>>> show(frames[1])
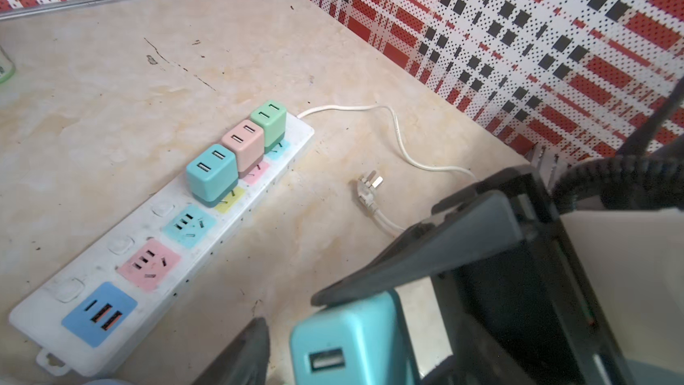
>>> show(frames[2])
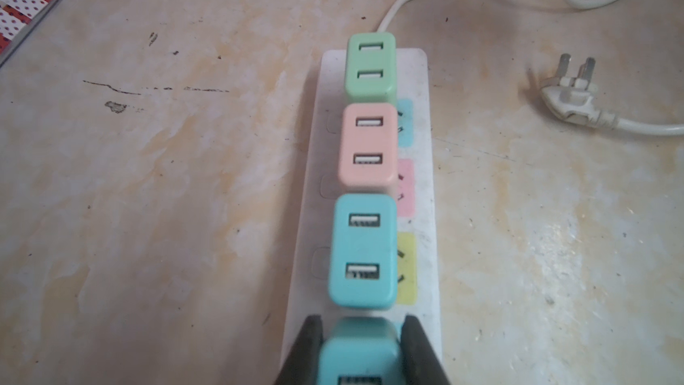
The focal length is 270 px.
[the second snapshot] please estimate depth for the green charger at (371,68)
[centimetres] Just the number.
13.4
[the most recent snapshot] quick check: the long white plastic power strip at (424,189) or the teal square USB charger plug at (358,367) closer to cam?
teal square USB charger plug
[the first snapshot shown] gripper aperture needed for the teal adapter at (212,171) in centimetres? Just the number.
5.2
